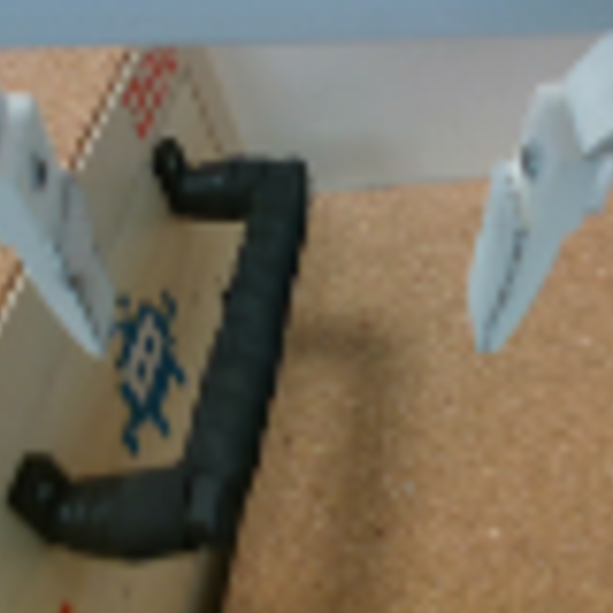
Locate the drawer handle and estimate the distance from the camera (centimeters). Answer can't see it if you can't see it.
column 226, row 363, 33 centimeters
